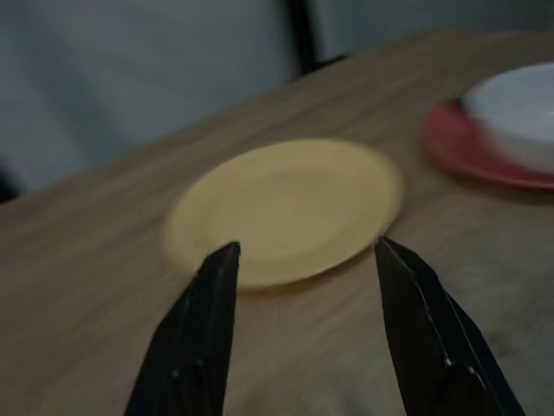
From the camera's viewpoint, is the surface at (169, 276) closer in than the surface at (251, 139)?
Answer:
yes
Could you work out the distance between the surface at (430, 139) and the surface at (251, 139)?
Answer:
245 mm
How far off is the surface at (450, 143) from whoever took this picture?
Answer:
341 mm
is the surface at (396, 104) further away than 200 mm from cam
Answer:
yes
